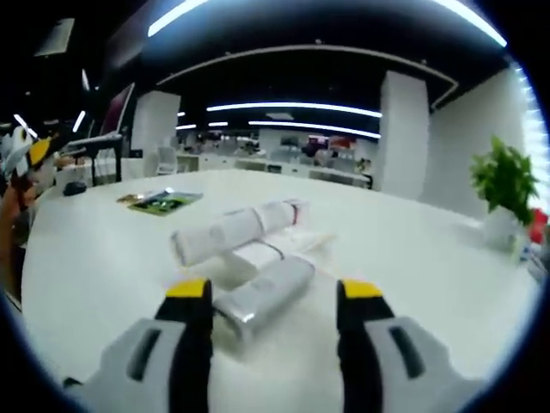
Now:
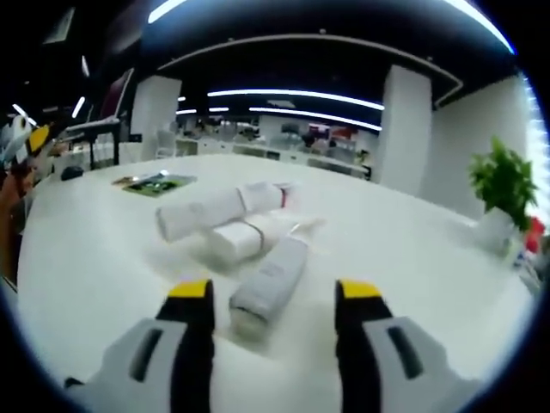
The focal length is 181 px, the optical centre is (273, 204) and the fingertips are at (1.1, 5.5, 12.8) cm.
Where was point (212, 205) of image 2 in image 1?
[230, 227]
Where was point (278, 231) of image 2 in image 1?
[296, 250]
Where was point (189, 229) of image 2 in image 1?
[208, 253]
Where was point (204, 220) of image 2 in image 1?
[223, 243]
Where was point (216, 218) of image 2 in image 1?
[235, 241]
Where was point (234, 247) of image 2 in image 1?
[257, 270]
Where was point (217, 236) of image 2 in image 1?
[238, 258]
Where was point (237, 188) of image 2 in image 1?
[252, 208]
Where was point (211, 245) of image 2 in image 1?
[230, 267]
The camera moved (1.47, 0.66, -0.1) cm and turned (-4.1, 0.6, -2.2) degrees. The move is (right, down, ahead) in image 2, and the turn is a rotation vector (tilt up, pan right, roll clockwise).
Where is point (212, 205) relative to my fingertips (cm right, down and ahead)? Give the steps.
In image 1: (230, 227)
Lens distortion: small
Corrected for the turn = (230, 227) rotated by (4.1, -0.6, 2.2) degrees = (228, 212)
Shift in x = 228 - 212 = 16 px
Pixels from centre = 228 - 273 = -45 px
Depth = (focal length * move right - pixels from centre * move ahead) / shift = (181 * 1.47 - (-45) * (-0.1)) / 16 = (266.07 - 4.5) / 16 = 261.57 / 16 = 16.3 cm
Right of the camera ~ -5.8 cm
Down from the camera ~ 0.1 cm
From the fingertips = (right, down, depth) - fingertips = (-5.8, 0.1, 16.3) - (1.1, 5.5, 12.8) = (-6.9, -5.4, 3.5) cm
Is that point where the fingertips would close? no
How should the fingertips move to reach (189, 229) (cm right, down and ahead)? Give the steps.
In image 1: (208, 253)
Lens distortion: too large to triangulate
Depth ~ 13.5 cm
Right of the camera ~ -6.9 cm
Down from the camera ~ 2.1 cm
From the fingertips = (right, down, depth) - fingertips = (-6.9, 2.1, 13.5) - (1.1, 5.5, 12.8) = (-8.0, -3.4, 0.7) cm
Is that point where the fingertips would close? no
